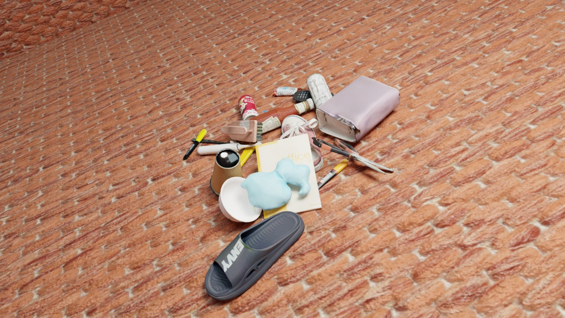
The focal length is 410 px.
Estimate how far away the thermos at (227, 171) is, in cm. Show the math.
Edge pixels: (228, 148), (217, 195)
Physical size across the line of sight ~ 12.4 cm
Size in the image = sqrt((228 - 217)**2 + (195 - 148)**2) = 48 px
Distance = focal length * physical size / size in the image = 410 * 12.4 / 48 = 105.9 cm
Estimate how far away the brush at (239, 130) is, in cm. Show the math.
Edge pixels: (221, 130), (262, 130)
Physical size across the line of sight ~ 12.2 cm
Size in the image = 262 - 221 = 41 px
Distance = focal length * physical size / size in the image = 410 * 12.2 / 41 = 122.0 cm
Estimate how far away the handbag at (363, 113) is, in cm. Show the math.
Edge pixels: (326, 133), (384, 83)
Physical size across the line of sight ~ 21.6 cm
Size in the image = sqrt((384 - 326)**2 + (133 - 83)**2) = 77 px
Distance = focal length * physical size / size in the image = 410 * 21.6 / 77 = 115.0 cm
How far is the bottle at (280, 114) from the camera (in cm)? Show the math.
Edge pixels: (259, 122), (312, 100)
Physical size across the line of sight ~ 17.9 cm
Size in the image = sqrt((312 - 259)**2 + (122 - 100)**2) = 57 px
Distance = focal length * physical size / size in the image = 410 * 17.9 / 57 = 128.8 cm
